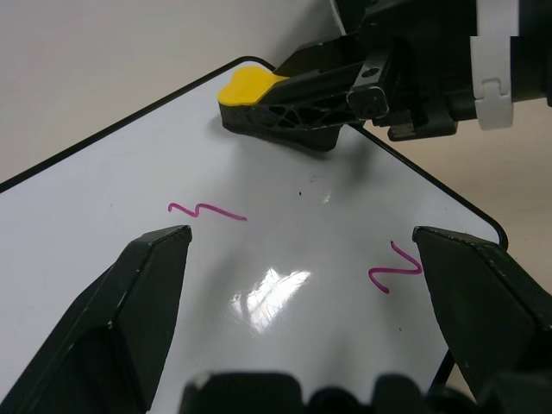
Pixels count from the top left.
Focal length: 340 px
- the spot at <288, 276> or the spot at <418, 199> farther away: The spot at <418, 199>.
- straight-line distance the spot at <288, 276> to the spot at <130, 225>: 3.0 inches.
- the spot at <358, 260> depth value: 6.5 inches.
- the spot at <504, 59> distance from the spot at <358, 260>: 3.9 inches.
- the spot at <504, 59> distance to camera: 4.1 inches.
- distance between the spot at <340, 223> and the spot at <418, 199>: 2.1 inches.
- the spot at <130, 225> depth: 6.1 inches.
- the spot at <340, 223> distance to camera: 6.9 inches.
